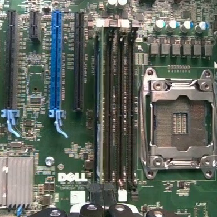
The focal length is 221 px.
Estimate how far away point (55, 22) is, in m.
0.199
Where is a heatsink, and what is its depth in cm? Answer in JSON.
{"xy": [6, 181], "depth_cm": 19.2}
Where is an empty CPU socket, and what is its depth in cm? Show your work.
Position in the image: (180, 120)
Edge pixels: (179, 78), (180, 169)
Size in pixels = √((180 − 179)² + (169 − 78)²) = 91 px
Actual size ≈ 8.5 cm
Depth = focal length × actual size ÷ size in pixels = 221 × 8.5 ÷ 91 = 20.6 cm
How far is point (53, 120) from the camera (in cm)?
20.4
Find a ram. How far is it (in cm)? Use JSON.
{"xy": [99, 109], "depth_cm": 19.0}
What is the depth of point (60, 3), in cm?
21.0
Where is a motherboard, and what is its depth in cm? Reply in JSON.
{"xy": [42, 154], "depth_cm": 20.2}
